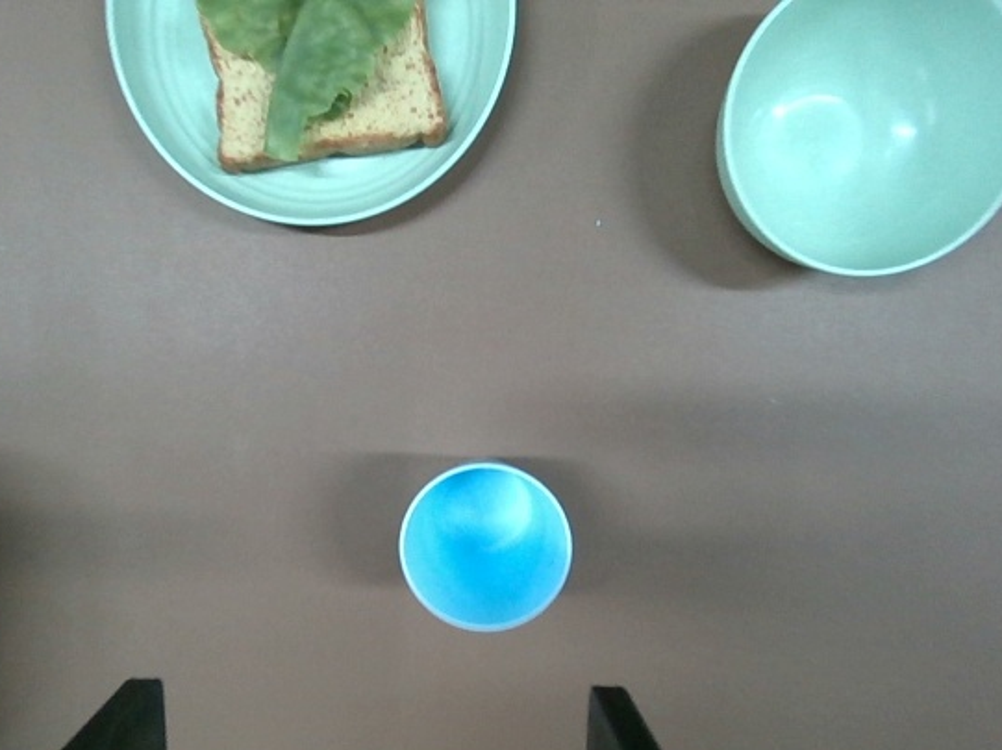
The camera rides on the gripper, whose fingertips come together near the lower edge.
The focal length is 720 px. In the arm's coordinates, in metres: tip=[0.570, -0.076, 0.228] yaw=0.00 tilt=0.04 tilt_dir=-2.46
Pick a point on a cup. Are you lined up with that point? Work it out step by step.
Cup: at (484, 528)
Spot straight below the gripper: (413, 536)
Error right in the image ≈ 0.038 m
Error up in the image ≈ -0.008 m
Image right, in the arm's axes = (cos(yaw), sin(yaw)) = (cos(0.00), sin(0.00)) = (1.000, 0.000)
Image up, in the arm's axes = (-sin(yaw), cos(yaw)) = (0.000, 1.000)
Move = error right * image right + error up * image up = 0.038 * (1.000, 0.000) + (-0.008) * (0.000, 1.000) = (0.038, -0.008) m
Target = tip + move = (0.570, -0.076) + (0.038, -0.008) = (0.608, -0.084) m
Distance to move = sqrt(0.038^2 + (-0.008)^2) = 0.039 m
Lined up (within 0.02 m)? 0.039 >= 0.02, so no
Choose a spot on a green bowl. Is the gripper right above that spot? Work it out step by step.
Green bowl: at (864, 128)
Spot straight below the gripper: (413, 536)
Error right in the image ≈ 0.229 m
Error up in the image ≈ 0.198 m
Image right, in the arm's axes = (cos(yaw), sin(yaw)) = (cos(0.00), sin(0.00)) = (1.000, 0.000)
Image up, in the arm's axes = (-sin(yaw), cos(yaw)) = (0.000, 1.000)
Move = error right * image right + error up * image up = 0.229 * (1.000, 0.000) + 0.198 * (0.000, 1.000) = (0.229, 0.198) m
Target = tip + move = (0.570, -0.076) + (0.229, 0.198) = (0.799, 0.122) m
Distance to move = sqrt(0.229^2 + 0.198^2) = 0.303 m
Lined up (within 0.02 m)? 0.303 >= 0.02, so no
